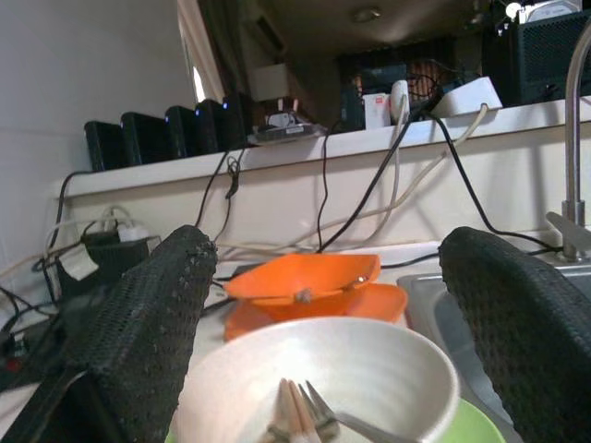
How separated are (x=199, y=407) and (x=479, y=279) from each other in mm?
209

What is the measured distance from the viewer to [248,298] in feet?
1.35

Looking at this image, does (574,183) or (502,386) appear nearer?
(502,386)

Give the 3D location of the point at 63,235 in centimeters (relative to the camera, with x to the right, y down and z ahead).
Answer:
(-42.8, 2.5, 67.6)

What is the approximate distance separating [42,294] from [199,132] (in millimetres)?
404

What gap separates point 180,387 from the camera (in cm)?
8.0

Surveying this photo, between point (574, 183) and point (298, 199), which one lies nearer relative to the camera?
point (574, 183)

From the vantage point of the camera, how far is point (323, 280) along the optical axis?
0.52 m

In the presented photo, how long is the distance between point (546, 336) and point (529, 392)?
1.3cm

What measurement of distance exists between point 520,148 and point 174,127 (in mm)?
614

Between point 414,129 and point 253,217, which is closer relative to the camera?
point 414,129

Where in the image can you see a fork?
(325, 415)

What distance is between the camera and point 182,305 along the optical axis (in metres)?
0.08

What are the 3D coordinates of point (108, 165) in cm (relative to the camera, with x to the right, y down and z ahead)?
(-38.4, -11.5, 75.3)

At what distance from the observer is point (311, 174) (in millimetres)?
652

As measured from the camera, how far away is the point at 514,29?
636mm

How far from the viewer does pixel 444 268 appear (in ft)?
0.33

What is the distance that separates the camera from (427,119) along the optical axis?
58.4cm
